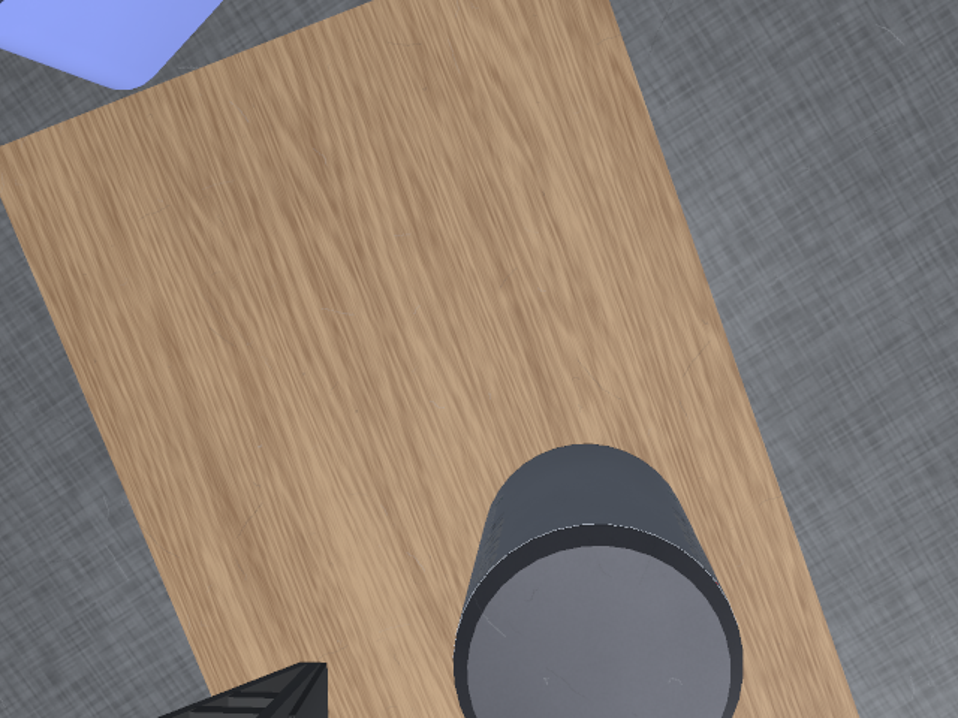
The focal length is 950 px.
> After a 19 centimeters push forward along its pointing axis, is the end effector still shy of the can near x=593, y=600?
no
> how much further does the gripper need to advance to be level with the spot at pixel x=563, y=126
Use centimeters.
Still 18.9 centimeters.
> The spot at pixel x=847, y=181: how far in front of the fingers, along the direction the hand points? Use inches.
I'd say 7.6 inches.
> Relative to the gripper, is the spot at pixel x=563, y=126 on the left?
yes
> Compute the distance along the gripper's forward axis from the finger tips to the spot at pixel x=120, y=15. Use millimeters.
About 141 millimeters, forward only.
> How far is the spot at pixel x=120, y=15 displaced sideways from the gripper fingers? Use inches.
5.9 inches to the left, roughly.
